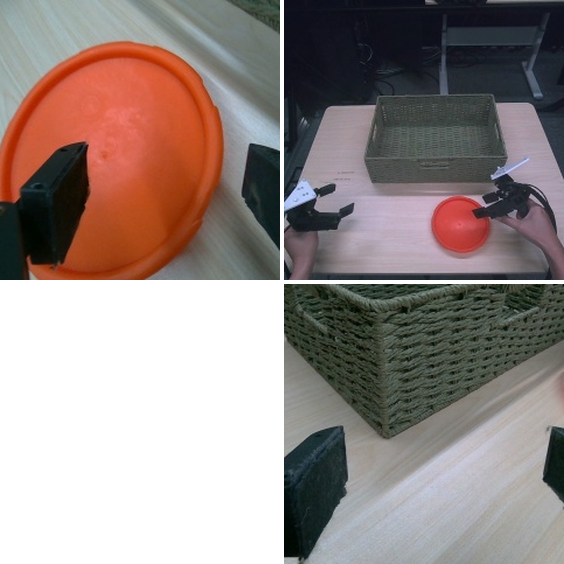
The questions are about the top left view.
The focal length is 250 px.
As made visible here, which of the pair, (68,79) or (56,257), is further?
(68,79)

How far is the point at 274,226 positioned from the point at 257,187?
0.015 meters

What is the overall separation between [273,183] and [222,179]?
58 mm

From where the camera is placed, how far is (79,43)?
214 millimetres

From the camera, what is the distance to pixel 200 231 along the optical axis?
0.438 ft

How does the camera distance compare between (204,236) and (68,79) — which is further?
(68,79)

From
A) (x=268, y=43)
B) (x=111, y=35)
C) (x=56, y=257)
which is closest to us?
(x=56, y=257)

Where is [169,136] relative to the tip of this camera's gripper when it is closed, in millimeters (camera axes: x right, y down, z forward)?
(8, -10, 32)

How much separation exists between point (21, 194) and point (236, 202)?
0.106 meters

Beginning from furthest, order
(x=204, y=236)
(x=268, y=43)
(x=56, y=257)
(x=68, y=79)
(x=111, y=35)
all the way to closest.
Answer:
(x=111, y=35) → (x=68, y=79) → (x=268, y=43) → (x=204, y=236) → (x=56, y=257)

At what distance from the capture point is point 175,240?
117 mm

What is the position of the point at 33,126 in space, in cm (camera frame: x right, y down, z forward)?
(-7.5, -0.9, 17.7)

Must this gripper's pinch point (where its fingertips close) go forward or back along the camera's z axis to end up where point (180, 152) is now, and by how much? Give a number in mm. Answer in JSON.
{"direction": "forward", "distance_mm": 27}

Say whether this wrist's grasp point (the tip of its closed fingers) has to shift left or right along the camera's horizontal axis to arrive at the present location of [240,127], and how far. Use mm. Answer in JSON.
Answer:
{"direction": "right", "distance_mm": 48}

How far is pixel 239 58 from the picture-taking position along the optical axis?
15.6cm

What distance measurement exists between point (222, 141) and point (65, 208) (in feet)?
0.277

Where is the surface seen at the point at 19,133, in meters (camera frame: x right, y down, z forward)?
(-0.084, -0.004, 0.177)

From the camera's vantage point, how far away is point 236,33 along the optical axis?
6.40 inches

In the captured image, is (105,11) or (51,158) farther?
(105,11)

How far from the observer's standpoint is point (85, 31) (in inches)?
8.53

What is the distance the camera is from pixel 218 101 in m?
0.152

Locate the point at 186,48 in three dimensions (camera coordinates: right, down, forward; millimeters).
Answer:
(32, -63, 173)

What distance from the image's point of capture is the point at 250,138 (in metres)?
0.139

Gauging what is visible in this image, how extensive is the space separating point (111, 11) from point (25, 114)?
11.3 cm

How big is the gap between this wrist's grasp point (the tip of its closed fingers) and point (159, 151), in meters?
0.032

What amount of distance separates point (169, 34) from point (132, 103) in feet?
0.210

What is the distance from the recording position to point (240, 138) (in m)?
0.141
